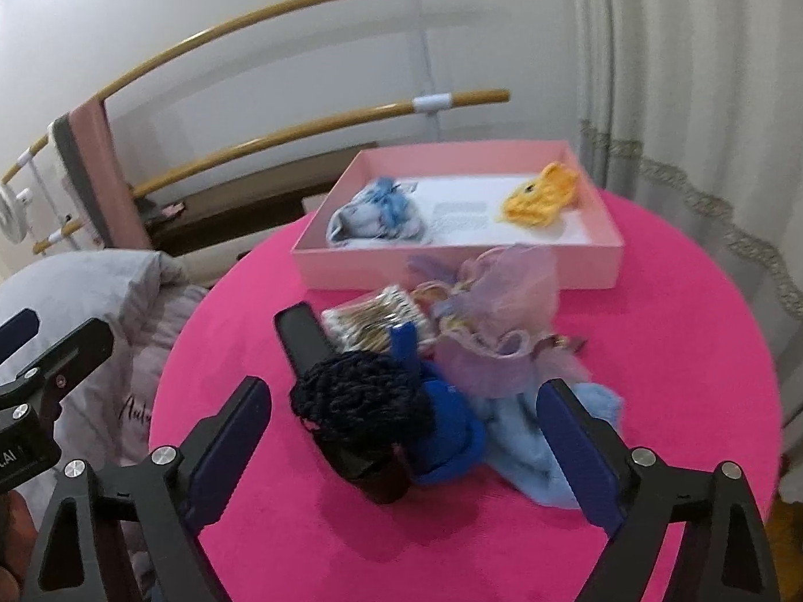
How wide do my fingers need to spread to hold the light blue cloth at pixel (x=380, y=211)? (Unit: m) It's about 0.075 m across.
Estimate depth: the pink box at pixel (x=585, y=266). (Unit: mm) It's about 260 mm away.
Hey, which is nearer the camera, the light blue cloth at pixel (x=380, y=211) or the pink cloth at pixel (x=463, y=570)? The nearer one is the pink cloth.
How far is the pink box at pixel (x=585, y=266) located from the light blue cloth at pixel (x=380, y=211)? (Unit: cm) That's roughly 18.0 cm.
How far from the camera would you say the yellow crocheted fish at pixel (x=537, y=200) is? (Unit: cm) The depth is 33.5 cm.
